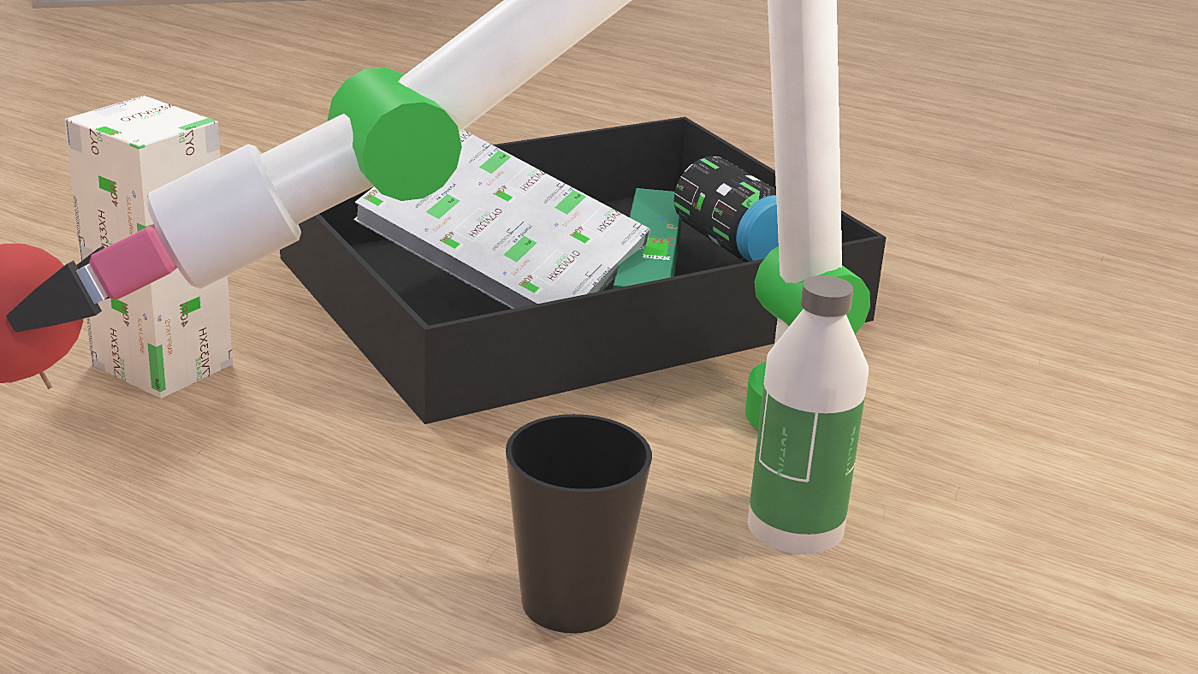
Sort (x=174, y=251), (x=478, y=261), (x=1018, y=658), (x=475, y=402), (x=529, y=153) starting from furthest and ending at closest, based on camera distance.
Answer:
(x=529, y=153) > (x=478, y=261) > (x=475, y=402) > (x=1018, y=658) > (x=174, y=251)

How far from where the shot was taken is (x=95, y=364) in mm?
1146

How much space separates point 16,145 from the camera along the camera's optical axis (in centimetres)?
152.2

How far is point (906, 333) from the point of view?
4.159ft

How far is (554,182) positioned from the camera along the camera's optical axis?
50.19 inches

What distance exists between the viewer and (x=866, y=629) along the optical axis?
0.922 m

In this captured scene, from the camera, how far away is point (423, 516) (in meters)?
1.001

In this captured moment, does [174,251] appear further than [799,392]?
No

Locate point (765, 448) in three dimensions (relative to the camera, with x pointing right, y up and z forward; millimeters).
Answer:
(103, -69, 970)

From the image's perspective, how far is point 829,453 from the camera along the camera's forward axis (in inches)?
37.54

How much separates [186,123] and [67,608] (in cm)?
34.4

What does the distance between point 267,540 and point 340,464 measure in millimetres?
95

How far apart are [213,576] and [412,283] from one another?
41.2cm

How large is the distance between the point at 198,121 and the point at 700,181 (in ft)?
1.376

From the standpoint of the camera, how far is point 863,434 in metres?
1.122

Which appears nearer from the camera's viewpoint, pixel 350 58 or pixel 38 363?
pixel 38 363

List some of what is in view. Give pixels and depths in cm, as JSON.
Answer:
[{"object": "book", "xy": [508, 229], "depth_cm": 122.6}, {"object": "box", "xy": [111, 207], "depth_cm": 106.5}]

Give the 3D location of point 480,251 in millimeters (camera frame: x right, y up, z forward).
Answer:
(-91, 65, 1203)
